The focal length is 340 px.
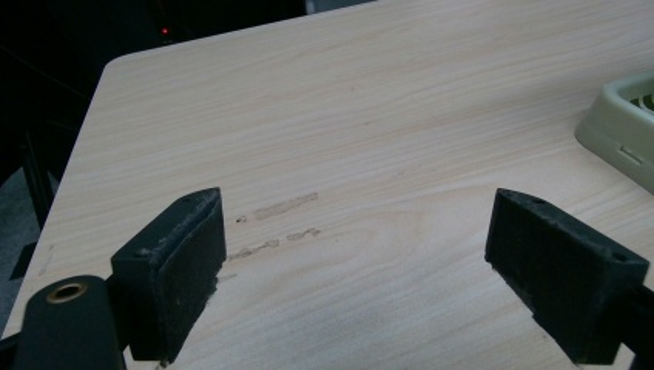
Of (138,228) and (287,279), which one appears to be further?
(138,228)

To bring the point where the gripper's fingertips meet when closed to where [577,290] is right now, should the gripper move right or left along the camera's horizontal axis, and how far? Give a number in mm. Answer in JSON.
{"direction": "right", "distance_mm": 43}

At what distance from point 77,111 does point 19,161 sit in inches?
9.58

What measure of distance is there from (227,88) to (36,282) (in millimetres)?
212

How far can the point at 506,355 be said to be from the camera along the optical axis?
139 millimetres

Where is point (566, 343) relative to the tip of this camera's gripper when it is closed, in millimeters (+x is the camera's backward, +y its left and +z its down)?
(41, -43, 27)

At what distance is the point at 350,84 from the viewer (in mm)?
305

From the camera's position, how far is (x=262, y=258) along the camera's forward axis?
186 mm

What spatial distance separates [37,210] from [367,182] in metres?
1.280

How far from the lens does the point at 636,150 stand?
0.618 ft

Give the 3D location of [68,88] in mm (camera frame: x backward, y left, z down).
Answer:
(-1161, 905, -339)

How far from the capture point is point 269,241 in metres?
0.193

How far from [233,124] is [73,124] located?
4.108ft

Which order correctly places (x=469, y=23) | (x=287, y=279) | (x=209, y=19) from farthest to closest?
1. (x=209, y=19)
2. (x=469, y=23)
3. (x=287, y=279)

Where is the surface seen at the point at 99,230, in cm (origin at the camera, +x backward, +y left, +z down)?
(-21.3, 14.6, 2.9)

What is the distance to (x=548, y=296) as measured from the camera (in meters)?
0.077

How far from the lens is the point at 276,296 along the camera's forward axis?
169mm

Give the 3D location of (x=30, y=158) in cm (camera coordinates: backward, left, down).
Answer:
(-108.1, 96.8, -8.9)

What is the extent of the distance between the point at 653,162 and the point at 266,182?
225 millimetres

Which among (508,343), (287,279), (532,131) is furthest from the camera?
(532,131)

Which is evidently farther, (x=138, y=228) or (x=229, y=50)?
(x=229, y=50)

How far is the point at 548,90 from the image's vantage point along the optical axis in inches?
10.46

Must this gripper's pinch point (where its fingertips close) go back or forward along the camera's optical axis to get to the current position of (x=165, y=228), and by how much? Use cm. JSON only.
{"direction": "back", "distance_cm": 3.9}

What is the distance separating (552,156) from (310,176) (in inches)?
6.22

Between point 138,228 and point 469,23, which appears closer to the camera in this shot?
point 138,228

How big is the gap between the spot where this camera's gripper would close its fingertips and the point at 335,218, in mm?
87

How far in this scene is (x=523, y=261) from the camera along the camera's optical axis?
0.085 metres
